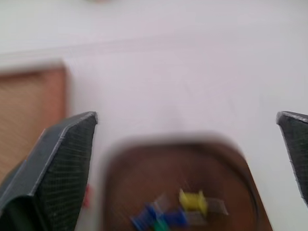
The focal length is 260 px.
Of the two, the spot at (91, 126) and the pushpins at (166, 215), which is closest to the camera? spot at (91, 126)
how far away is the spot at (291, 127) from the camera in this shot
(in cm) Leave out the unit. 9.4
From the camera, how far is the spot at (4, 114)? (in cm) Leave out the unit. 18.5
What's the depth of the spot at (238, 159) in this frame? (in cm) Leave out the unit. 16.4
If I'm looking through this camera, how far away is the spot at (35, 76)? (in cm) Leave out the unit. 21.3
